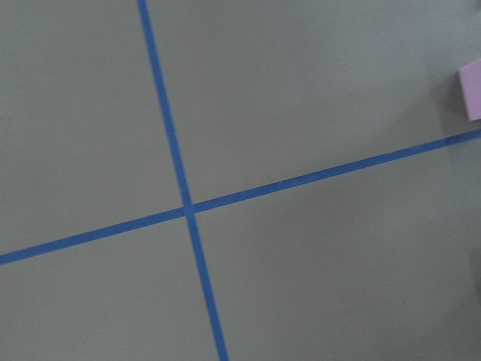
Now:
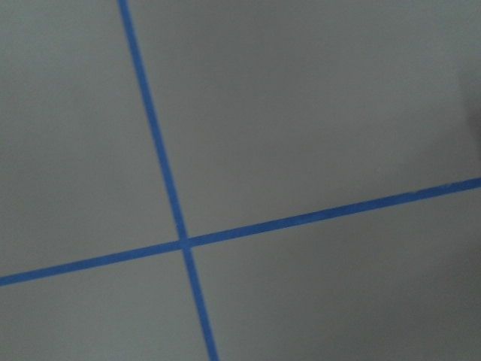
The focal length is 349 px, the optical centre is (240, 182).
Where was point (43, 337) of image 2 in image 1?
[37, 318]
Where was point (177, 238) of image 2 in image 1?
[182, 205]
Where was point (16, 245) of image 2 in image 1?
[6, 222]
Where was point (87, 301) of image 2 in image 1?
[87, 275]
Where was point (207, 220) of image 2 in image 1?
[209, 186]
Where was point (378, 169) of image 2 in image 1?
[361, 134]
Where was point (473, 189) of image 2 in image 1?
[439, 148]
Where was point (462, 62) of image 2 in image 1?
[422, 44]
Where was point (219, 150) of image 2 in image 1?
[220, 119]
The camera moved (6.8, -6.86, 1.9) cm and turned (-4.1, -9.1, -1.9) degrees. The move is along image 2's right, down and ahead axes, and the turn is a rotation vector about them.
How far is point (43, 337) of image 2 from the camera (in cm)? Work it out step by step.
Same point in image 1: (37, 318)
Lens distortion: small
With the camera's turn undone = (37, 318) rotated by (4.1, 9.1, 1.9) degrees = (106, 276)
Shift in x = 106 - 43 = 63 px
Pixels from centre = 106 - 240 = -134 px
Depth = (focal length · move right - pixels from centre · move ahead) / shift = (349 · 6.8 - (-134) · 1.9) / 63 = (2373.2 - (-254.6)) / 63 = 2627.8 / 63 = 41.7 cm
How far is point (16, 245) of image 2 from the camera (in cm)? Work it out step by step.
Same point in image 1: (6, 222)
Lens distortion: small
With the camera's turn undone = (6, 222) rotated by (4.1, 9.1, 1.9) degrees = (79, 188)
Shift in x = 79 - 16 = 63 px
Pixels from centre = 79 - 240 = -161 px
Depth = (focal length · move right - pixels from centre · move ahead) / shift = (349 · 6.8 - (-161) · 1.9) / 63 = (2373.2 - (-305.9)) / 63 = 2679.1 / 63 = 42.5 cm
